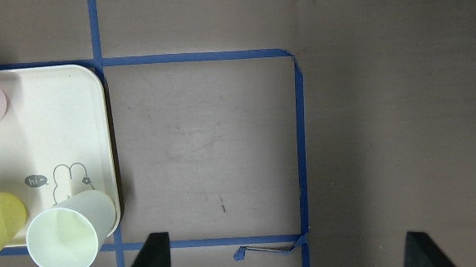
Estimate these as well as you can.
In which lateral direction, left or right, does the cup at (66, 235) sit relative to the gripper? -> left
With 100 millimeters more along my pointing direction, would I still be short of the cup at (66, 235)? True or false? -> true
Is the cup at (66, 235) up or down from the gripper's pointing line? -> down
